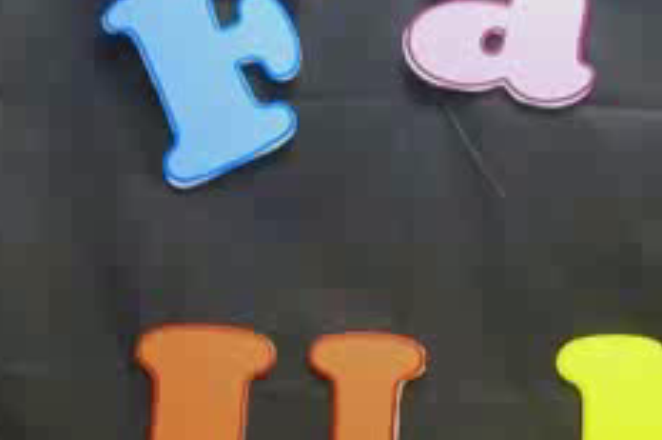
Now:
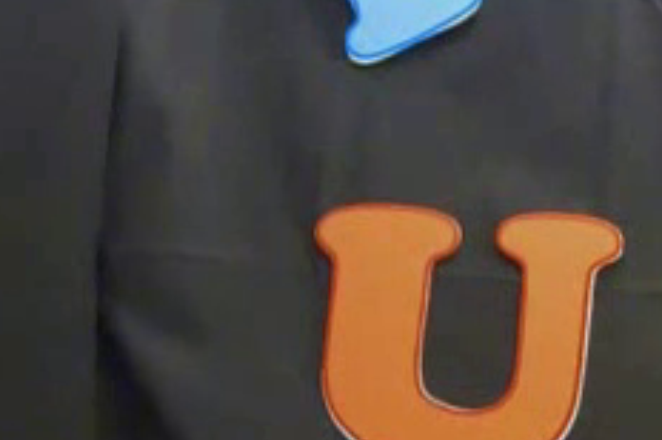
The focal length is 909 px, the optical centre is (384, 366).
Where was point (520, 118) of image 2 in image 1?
[328, 241]
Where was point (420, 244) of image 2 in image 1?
[237, 362]
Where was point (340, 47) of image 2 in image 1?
[160, 170]
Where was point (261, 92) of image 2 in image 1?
[82, 212]
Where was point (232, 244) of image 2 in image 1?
[54, 360]
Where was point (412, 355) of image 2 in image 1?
out of view
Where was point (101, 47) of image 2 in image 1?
out of view
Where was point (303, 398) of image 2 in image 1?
out of view
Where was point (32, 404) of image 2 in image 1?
out of view
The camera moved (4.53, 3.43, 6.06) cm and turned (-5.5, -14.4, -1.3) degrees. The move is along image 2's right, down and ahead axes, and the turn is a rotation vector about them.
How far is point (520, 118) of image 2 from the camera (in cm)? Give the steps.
In image 1: (328, 241)
Lens distortion: too large to triangulate
Estimated depth ≈ 86.6 cm
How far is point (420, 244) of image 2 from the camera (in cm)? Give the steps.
In image 1: (237, 362)
Lens distortion: too large to triangulate
Estimated depth ≈ 89.5 cm
